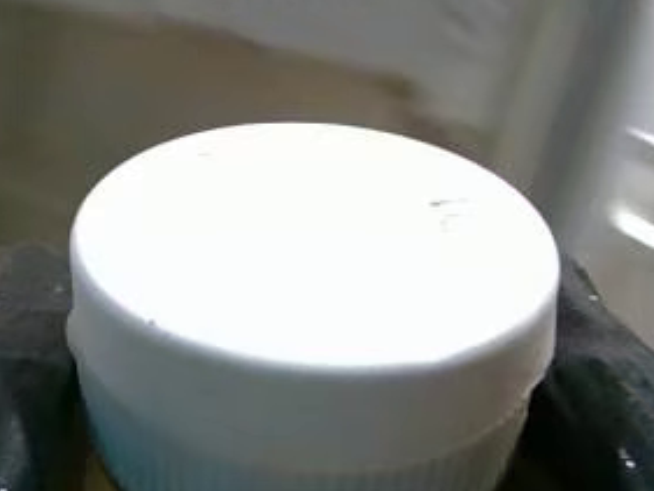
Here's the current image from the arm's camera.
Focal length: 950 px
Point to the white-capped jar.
310,415
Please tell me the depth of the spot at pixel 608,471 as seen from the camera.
Approximately 64 mm.
